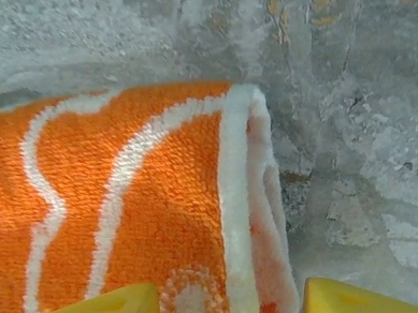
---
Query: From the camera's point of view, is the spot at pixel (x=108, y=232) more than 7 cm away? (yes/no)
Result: Yes
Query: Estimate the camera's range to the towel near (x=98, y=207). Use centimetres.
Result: About 11.8 cm from the camera.
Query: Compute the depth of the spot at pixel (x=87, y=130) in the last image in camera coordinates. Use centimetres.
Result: It's roughly 11.7 cm from the lens.
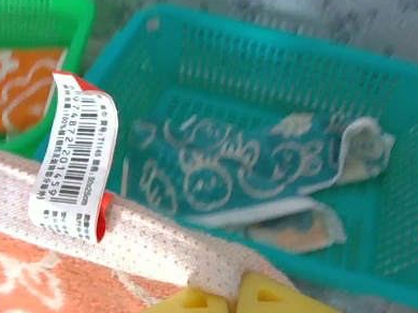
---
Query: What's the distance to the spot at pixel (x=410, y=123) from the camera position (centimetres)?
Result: Roughly 44.6 cm from the viewpoint.
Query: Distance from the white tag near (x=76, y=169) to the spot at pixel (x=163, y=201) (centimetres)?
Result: Around 35.1 cm, point to point.
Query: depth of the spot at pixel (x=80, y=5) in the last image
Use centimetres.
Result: About 49.9 cm from the camera.
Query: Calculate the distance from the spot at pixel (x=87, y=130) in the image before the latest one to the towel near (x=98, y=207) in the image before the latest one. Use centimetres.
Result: My estimate is 2.2 cm.
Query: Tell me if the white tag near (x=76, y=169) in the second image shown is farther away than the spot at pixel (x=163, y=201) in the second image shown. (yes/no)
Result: No
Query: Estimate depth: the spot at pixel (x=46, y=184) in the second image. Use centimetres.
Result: About 9.0 cm.
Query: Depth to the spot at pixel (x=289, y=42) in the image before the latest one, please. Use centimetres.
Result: Roughly 11.9 cm from the viewpoint.
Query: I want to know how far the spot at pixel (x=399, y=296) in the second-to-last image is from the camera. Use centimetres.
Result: 11.8 cm, roughly.
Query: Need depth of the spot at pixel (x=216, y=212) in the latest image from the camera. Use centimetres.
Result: Around 42.2 cm.
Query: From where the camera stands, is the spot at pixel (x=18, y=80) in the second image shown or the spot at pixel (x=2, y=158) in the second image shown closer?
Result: Pretty sure it's the spot at pixel (x=2, y=158) in the second image shown.
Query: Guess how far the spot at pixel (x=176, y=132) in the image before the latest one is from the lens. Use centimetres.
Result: Somewhere near 10.5 cm.
